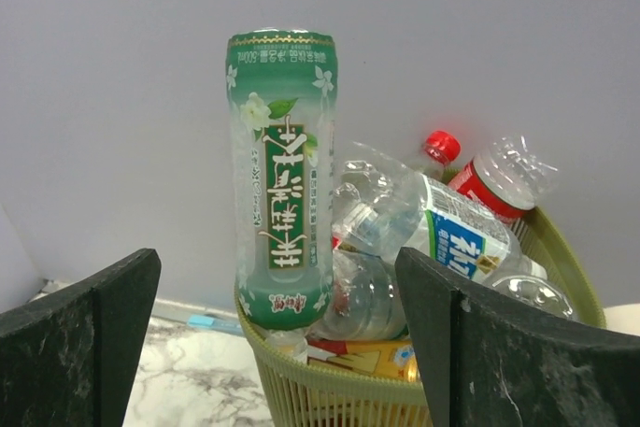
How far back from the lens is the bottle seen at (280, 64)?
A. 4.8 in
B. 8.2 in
B. 8.2 in
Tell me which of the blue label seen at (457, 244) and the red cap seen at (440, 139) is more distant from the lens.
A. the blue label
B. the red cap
B. the red cap
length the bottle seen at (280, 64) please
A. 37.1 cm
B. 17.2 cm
B. 17.2 cm
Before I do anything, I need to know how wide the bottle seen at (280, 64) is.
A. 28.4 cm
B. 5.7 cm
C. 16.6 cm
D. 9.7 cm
B. 5.7 cm
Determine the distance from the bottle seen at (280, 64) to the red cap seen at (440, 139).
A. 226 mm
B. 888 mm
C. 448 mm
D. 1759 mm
A. 226 mm
